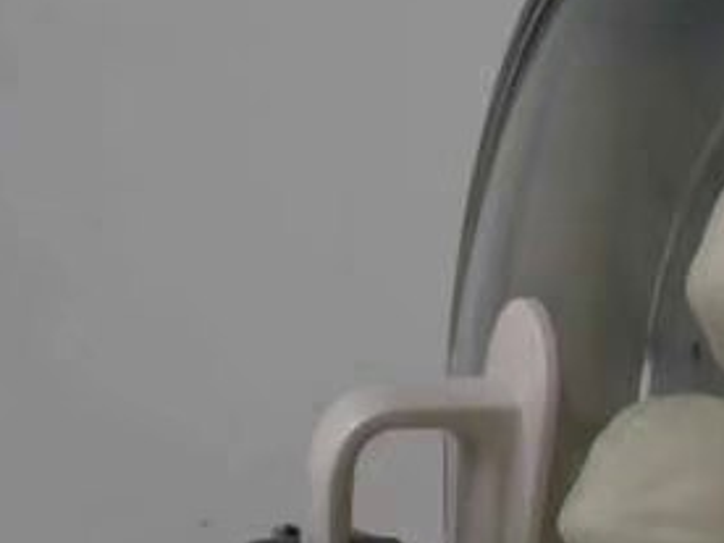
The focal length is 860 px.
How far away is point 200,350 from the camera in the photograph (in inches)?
19.16

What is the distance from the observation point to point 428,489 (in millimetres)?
502

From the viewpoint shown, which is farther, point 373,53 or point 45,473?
point 373,53

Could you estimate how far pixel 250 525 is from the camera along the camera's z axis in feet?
1.600

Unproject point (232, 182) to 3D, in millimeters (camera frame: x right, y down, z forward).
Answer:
(-75, -50, 492)

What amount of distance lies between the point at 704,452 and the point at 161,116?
0.348m

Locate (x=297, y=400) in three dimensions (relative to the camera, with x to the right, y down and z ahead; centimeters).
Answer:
(-3.8, 7.5, 49.4)

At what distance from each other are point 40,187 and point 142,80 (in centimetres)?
8.3

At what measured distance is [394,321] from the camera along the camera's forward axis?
50.3 cm

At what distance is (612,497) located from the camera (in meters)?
0.256

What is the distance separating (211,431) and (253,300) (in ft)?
0.260

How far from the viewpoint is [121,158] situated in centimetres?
48.2

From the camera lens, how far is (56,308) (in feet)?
1.558

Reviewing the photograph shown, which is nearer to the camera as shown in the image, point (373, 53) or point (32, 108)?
point (32, 108)

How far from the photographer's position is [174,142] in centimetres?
48.7

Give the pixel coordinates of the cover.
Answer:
(664, 148)
